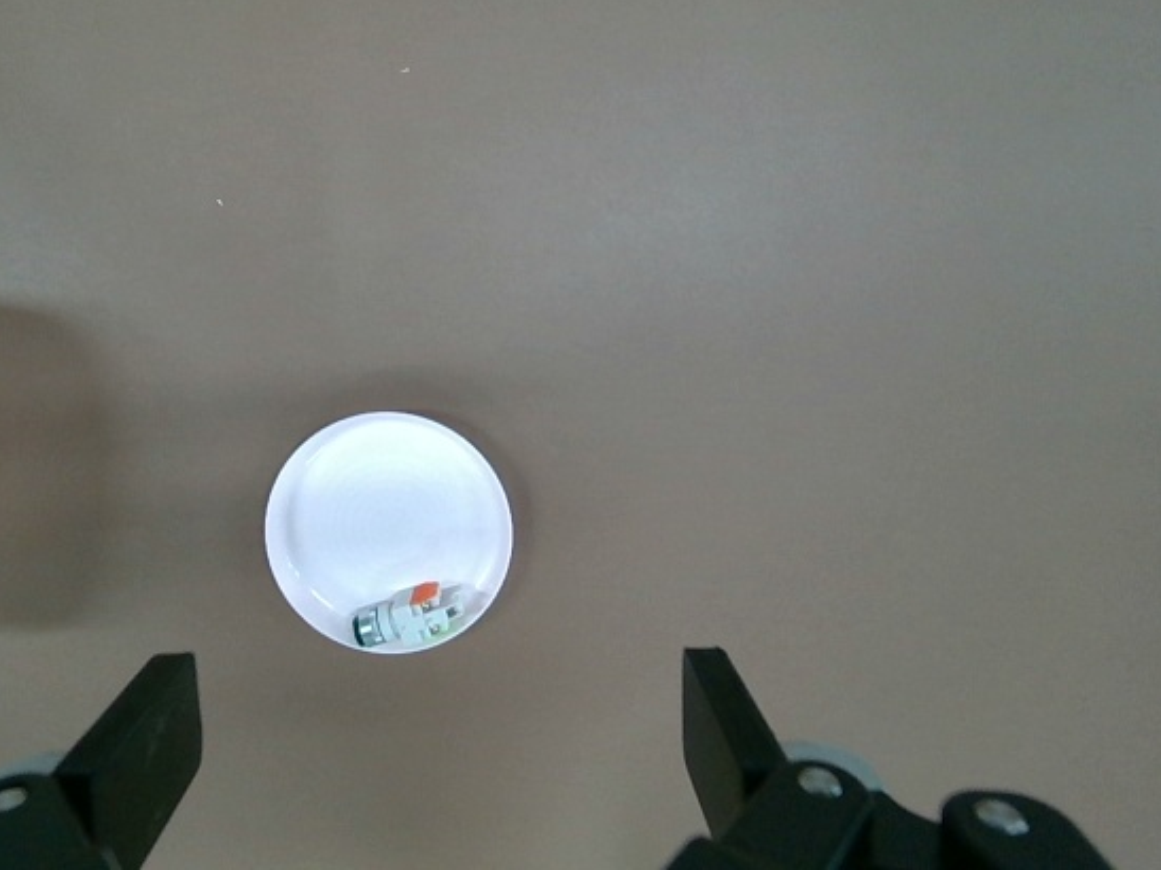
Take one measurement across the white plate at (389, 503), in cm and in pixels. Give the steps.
Actual span ≈ 18.1 cm
Opposite edges: (266, 551), (505, 502)
Span in the image = √((505 − 266)² + (551 − 502)²) = 244 px
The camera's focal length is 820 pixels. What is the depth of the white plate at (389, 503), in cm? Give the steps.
Depth = focal length × actual span / span in the image = 820 × 18.1 / 244 = 60.8 cm
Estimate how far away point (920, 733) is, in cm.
63.2
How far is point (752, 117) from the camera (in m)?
0.589
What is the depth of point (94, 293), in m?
0.613
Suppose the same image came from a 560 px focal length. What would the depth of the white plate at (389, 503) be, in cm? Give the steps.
Depth = focal length × actual span / span in the image = 560 × 18.1 / 244 = 41.5 cm
